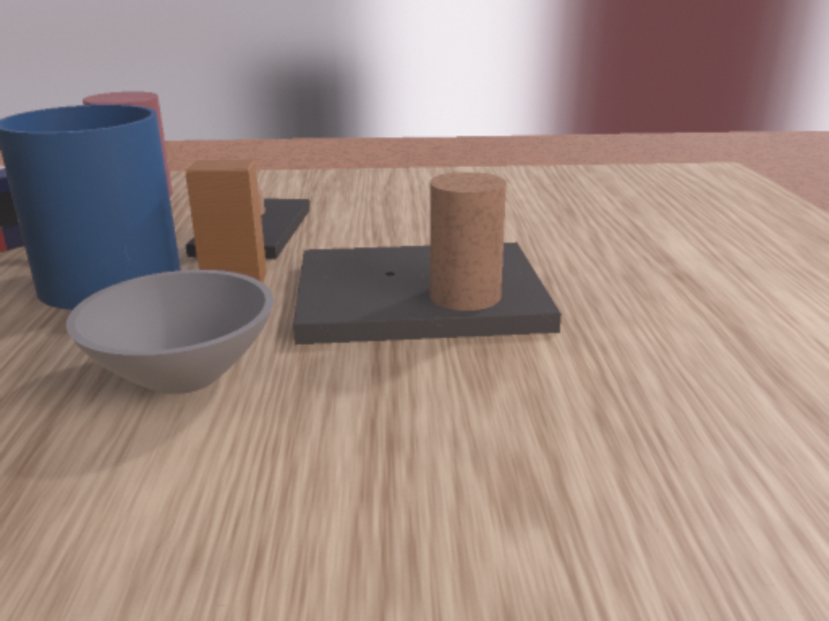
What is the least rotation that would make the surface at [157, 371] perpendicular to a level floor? 34 deg.
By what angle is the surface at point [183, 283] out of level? 66 deg.
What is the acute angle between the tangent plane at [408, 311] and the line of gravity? 89 deg.
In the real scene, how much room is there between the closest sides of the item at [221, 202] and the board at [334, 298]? 0.023 meters.
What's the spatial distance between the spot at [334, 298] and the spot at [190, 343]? 0.079 meters.
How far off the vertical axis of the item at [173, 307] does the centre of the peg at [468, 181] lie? 0.150 meters.
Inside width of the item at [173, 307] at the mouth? 0.081 meters.
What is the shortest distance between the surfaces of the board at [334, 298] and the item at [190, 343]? 0.021 meters.
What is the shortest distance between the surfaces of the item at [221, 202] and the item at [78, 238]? 0.017 meters.
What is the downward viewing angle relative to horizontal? 26 deg.
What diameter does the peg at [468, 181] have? 0.039 meters.
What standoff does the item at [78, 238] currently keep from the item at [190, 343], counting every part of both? 0.051 meters.
